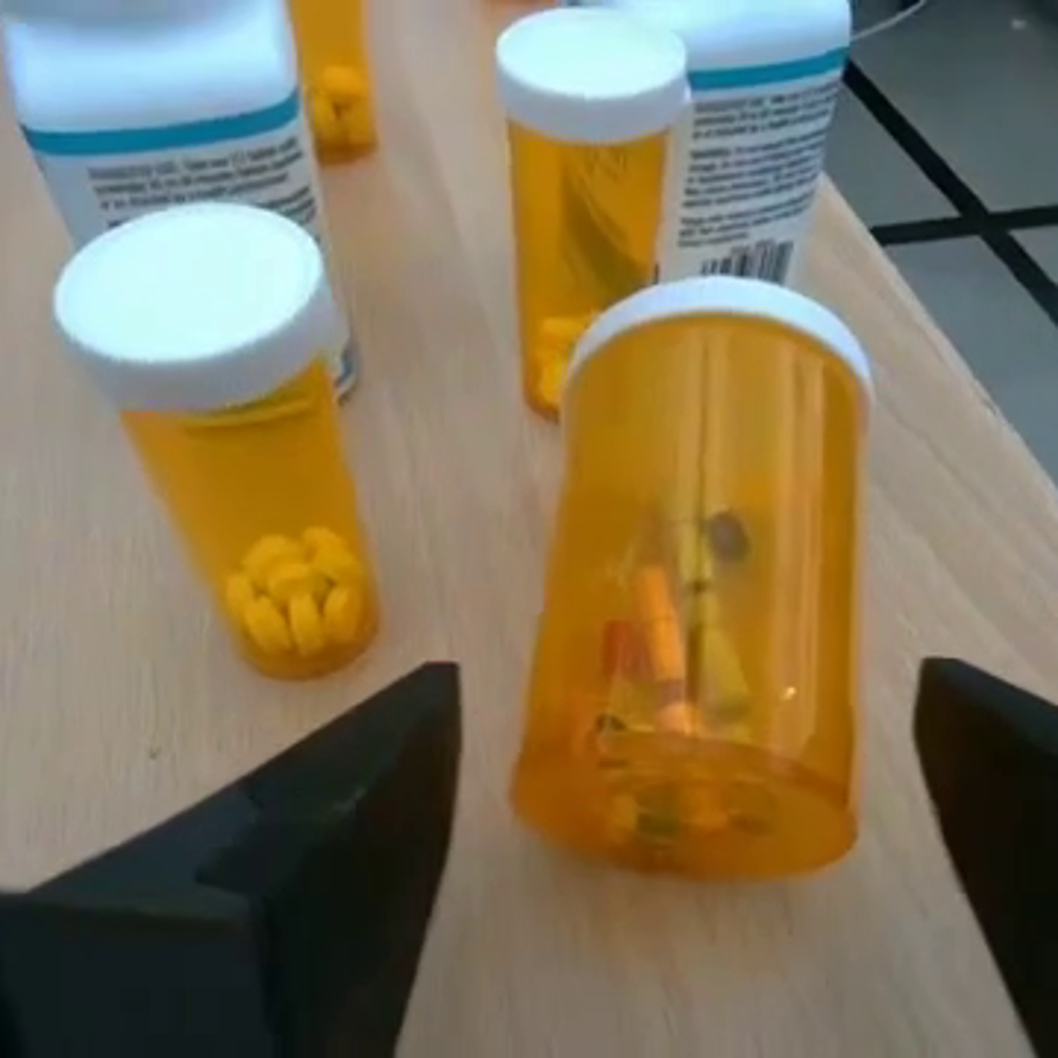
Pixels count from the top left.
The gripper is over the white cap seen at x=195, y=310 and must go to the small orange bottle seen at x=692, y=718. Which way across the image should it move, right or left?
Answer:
right
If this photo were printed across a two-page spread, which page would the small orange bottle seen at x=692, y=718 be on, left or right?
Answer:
right
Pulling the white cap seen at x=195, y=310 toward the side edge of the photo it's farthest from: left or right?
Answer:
right
